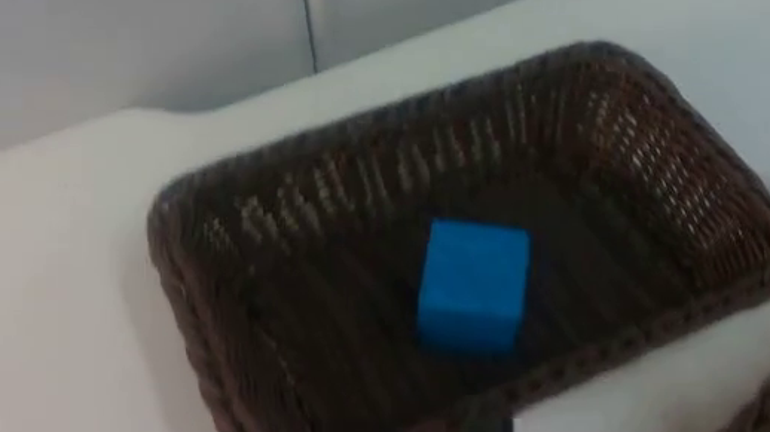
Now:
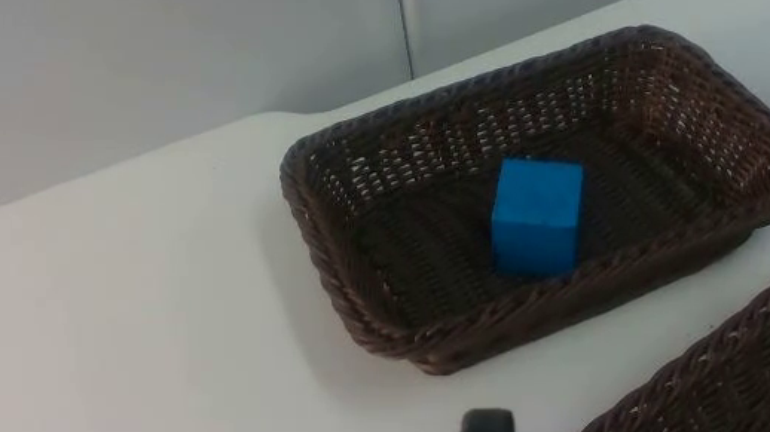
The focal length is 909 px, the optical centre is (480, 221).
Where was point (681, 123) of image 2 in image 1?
[636, 161]
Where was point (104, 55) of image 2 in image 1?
out of view
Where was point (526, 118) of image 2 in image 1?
[457, 148]
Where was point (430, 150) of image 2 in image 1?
[339, 188]
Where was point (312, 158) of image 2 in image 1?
[191, 206]
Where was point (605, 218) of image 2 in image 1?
[548, 280]
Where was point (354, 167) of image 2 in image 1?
[244, 210]
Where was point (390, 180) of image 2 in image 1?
[289, 224]
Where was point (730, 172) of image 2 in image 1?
[692, 229]
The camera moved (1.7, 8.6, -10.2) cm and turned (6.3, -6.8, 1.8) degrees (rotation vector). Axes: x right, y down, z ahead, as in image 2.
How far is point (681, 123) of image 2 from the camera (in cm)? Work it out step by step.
Same point in image 1: (636, 161)
Lens distortion: small
Without the rotation = (636, 161) rotated by (-6.3, 6.8, -1.8) degrees = (749, 254)
Shift in y = 254 - 123 = 131 px
Pixels from centre = 254 - 221 = 33 px
Depth = (focal length × move down - pixels from centre × move ahead) / shift = (909 × 8.6 - 33 × (-10.2)) / 131 = (7817.4 - (-336.6)) / 131 = 8154 / 131 = 62.2 cm
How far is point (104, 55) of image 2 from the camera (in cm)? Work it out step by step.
Same point in image 1: out of view, so can't triangulate
Depth by eye ≈ 61.9 cm
